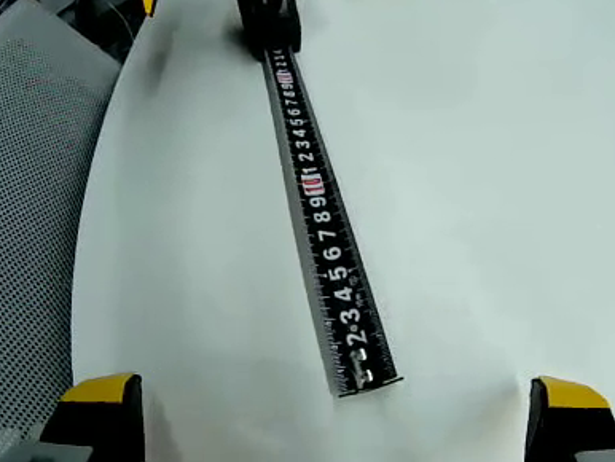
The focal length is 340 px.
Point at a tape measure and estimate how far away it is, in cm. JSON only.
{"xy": [352, 338], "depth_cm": 13.3}
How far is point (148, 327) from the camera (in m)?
0.149
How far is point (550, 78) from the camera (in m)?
0.219
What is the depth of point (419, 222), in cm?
16.7
